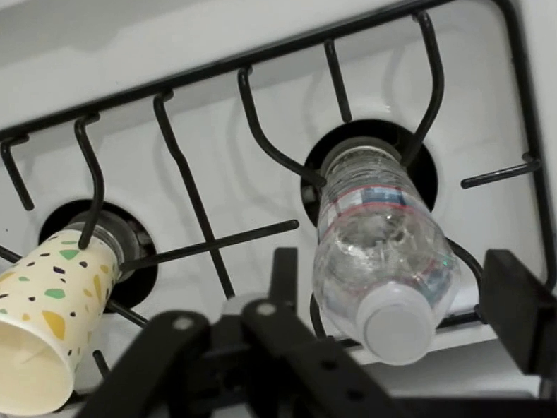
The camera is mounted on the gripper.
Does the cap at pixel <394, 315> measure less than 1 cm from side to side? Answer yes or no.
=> No
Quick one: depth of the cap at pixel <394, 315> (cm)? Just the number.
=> 18.8
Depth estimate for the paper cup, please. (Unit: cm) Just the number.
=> 33.7
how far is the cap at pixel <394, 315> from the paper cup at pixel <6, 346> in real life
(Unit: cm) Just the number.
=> 27.4
